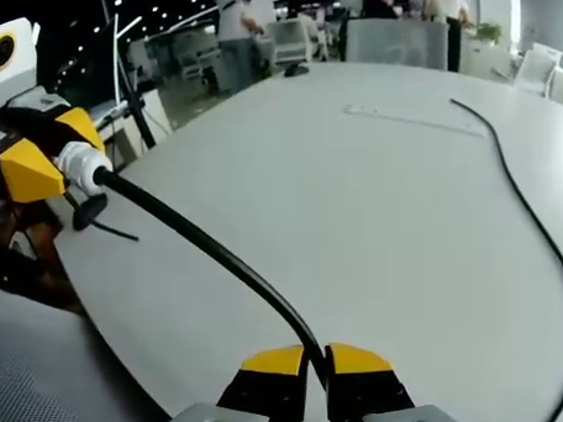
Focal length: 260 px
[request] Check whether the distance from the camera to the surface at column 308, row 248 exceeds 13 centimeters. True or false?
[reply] True.
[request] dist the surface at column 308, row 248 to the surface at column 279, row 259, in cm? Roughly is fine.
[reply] 3
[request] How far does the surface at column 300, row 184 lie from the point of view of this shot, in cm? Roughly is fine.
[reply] 36
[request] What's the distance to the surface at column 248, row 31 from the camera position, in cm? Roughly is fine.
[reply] 278
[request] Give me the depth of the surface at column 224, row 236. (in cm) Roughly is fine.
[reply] 31
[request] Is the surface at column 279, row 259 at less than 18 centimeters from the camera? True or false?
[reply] False.
